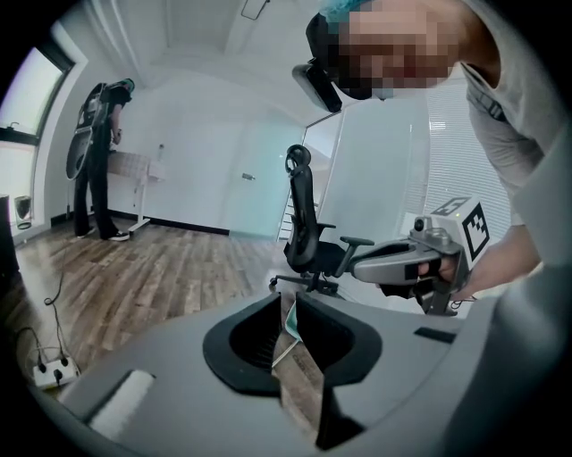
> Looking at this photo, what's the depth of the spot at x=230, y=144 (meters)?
1.82 m.
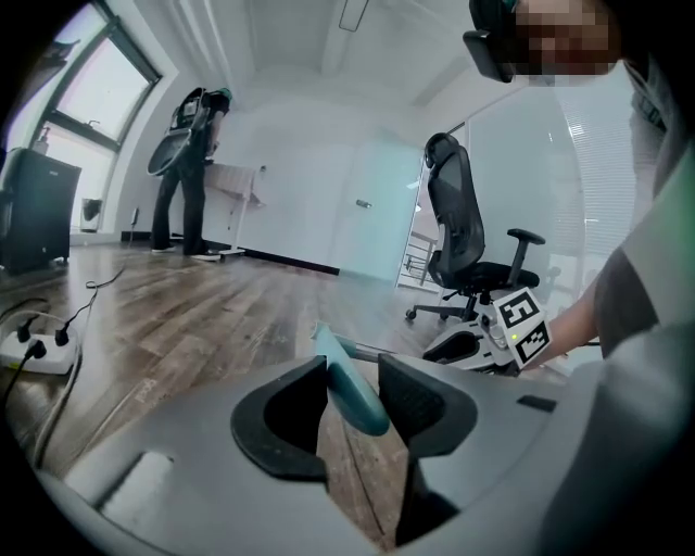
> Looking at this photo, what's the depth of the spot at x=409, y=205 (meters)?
2.28 m.
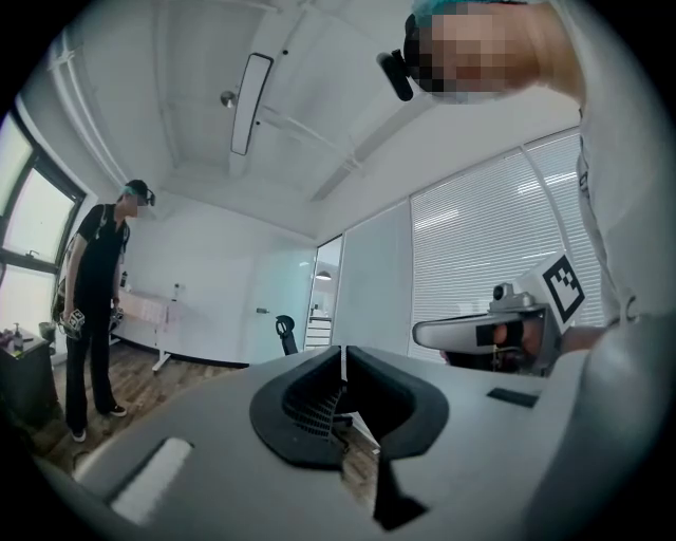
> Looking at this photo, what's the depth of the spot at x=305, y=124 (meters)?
1.72 m.
